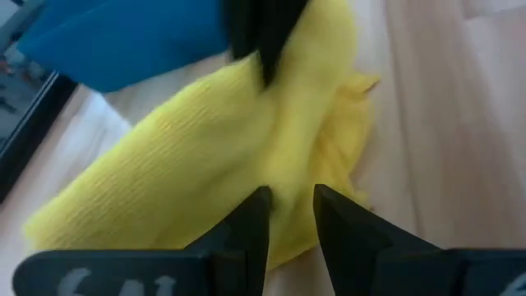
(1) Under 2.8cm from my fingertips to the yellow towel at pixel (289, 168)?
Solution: Yes.
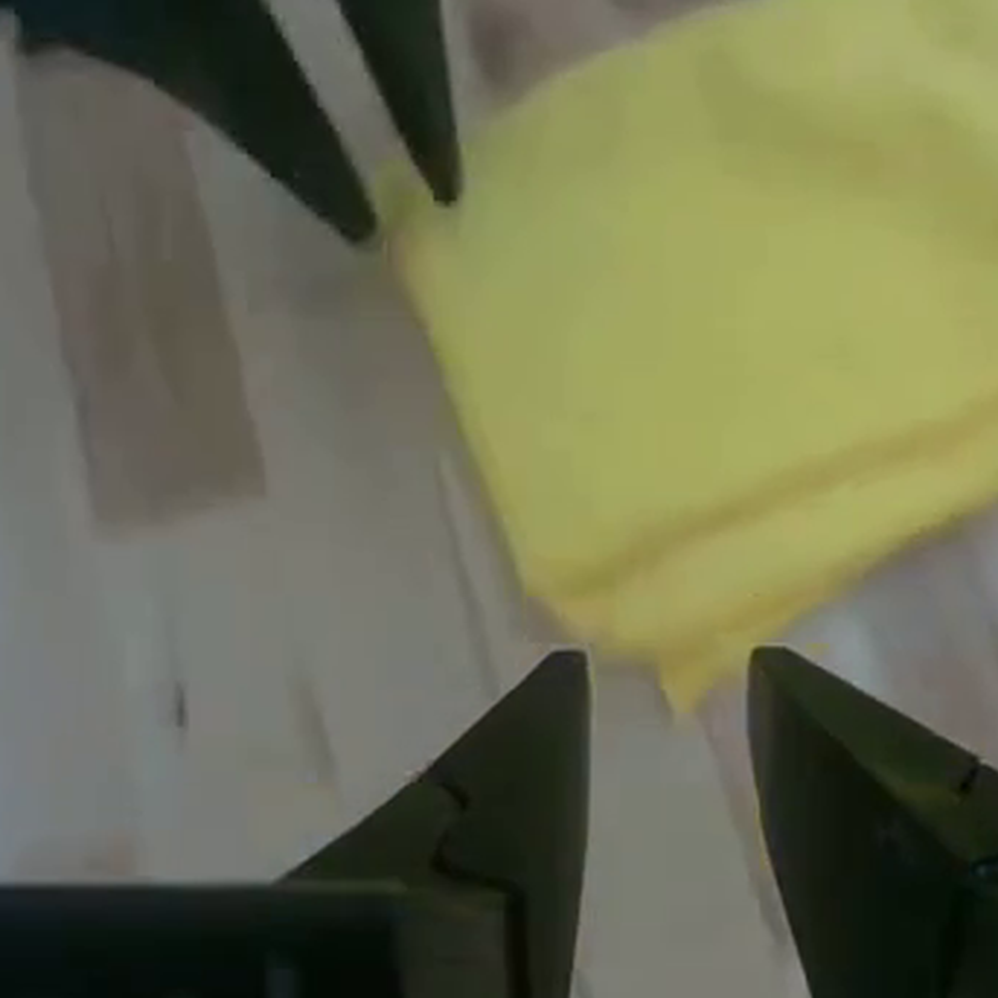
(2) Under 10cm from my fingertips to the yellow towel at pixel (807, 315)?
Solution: No.
